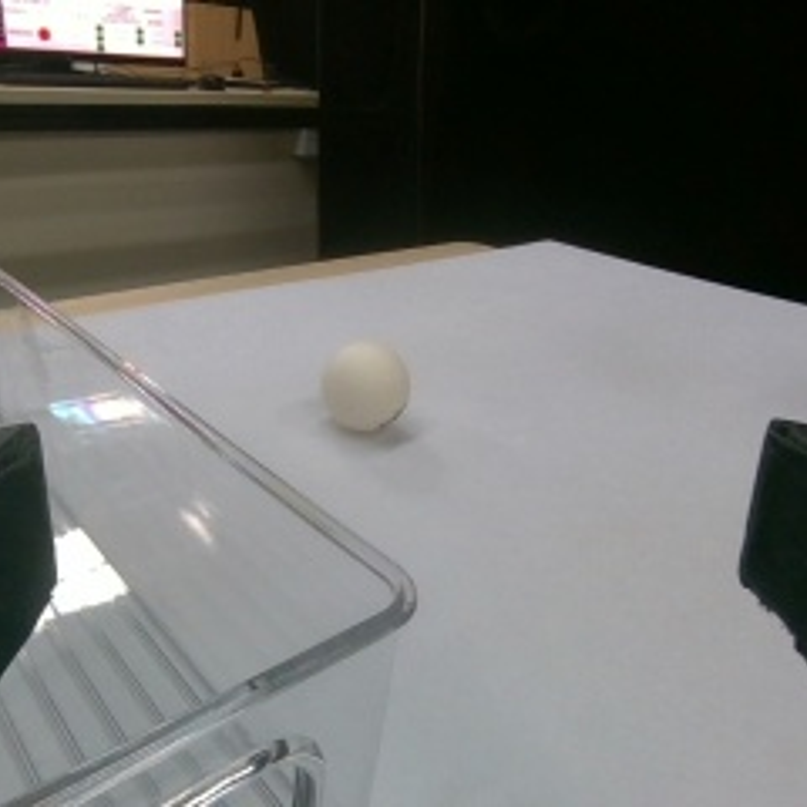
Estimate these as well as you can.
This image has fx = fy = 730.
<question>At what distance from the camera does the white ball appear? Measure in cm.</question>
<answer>I'd say 31.3 cm.</answer>
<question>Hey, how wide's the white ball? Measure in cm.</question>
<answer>Best guess: 3.7 cm.</answer>
